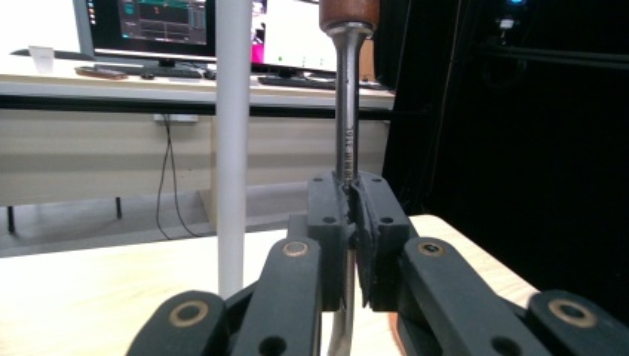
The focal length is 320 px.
1. between the spatula at [346, 111] and the surface at [447, 97] which is further from camera
The surface at [447, 97].
2. Distance, the surface at [589, 150] to the spatula at [346, 111]?
Somewhere around 120 centimeters.
3. I need the actual distance from the surface at [447, 97] to the surface at [539, 193], not the on-screen one.
I get 49 centimeters.
4. From where the camera stands, is the surface at [589, 150] or the surface at [433, 97] closer?
The surface at [589, 150] sits closer.
5. For this photo, is the surface at [539, 193] or the surface at [242, 120] closer to the camera?
The surface at [242, 120] is closest.
6. Which one is more in the foreground, the surface at [444, 218] or the surface at [516, 79]?
The surface at [516, 79] is closest.
7. Work out how far the surface at [444, 218] is from the surface at [516, 79].
67 centimeters or so.
